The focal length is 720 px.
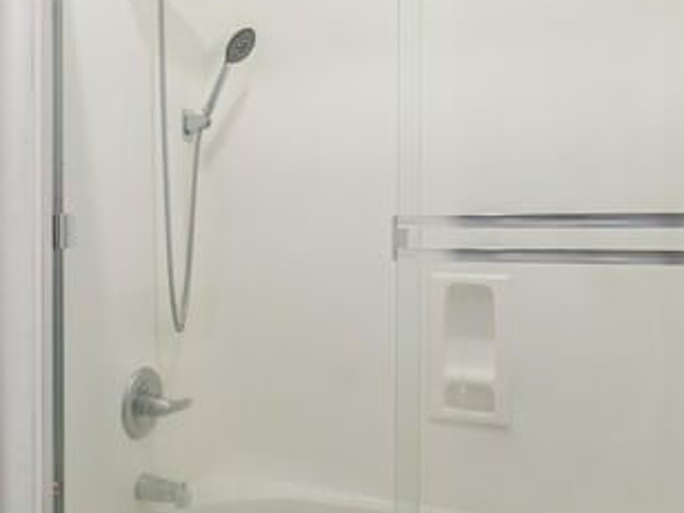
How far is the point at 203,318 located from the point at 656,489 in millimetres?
928

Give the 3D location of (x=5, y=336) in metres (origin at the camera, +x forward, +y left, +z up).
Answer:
(1.15, 0.56, -0.13)

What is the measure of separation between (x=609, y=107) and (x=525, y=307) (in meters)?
0.42

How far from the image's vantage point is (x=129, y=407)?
4.58 ft

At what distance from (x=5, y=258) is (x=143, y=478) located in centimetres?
53

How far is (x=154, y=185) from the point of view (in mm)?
1429

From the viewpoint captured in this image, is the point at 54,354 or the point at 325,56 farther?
the point at 325,56

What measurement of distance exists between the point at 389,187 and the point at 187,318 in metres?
0.49

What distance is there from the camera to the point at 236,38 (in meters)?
1.43

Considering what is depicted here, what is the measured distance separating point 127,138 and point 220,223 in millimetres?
264

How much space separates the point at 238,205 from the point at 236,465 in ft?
1.79

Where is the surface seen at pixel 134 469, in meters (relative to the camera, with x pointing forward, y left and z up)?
(1.40, 0.41, -0.42)

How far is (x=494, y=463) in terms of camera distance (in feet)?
4.86

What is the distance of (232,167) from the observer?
4.92 feet

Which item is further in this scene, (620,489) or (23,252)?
(620,489)

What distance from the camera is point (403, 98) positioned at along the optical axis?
148cm

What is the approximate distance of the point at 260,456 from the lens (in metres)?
1.53

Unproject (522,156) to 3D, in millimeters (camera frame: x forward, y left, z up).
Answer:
(1457, -353, 200)

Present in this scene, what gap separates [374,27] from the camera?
57.5 inches

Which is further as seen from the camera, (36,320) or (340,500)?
(340,500)

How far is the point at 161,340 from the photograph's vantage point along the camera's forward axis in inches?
56.0
